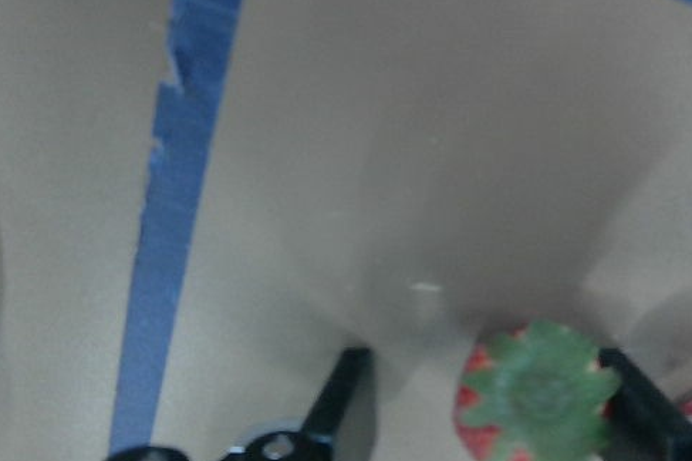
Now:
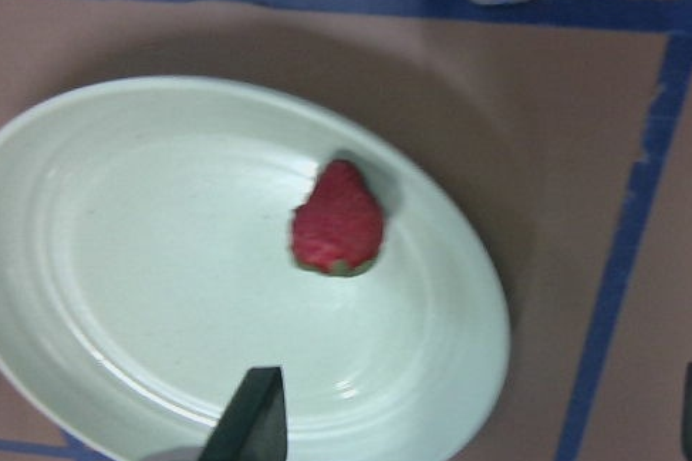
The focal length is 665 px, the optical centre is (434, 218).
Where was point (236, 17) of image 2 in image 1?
out of view
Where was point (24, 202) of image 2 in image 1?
out of view
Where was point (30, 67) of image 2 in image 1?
out of view
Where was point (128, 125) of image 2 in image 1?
out of view
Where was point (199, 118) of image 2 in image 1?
out of view
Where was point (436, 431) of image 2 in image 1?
out of view
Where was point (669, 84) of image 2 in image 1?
out of view
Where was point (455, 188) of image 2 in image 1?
out of view
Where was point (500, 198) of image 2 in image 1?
out of view
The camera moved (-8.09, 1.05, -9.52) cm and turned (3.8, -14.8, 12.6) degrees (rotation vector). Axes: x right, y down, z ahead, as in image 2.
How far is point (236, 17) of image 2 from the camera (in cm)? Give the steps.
Same point in image 1: out of view, so can't triangulate
Estimated depth ≈ 19.2 cm
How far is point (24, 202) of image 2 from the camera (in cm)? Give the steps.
Same point in image 1: out of view, so can't triangulate
Estimated depth ≈ 22.0 cm
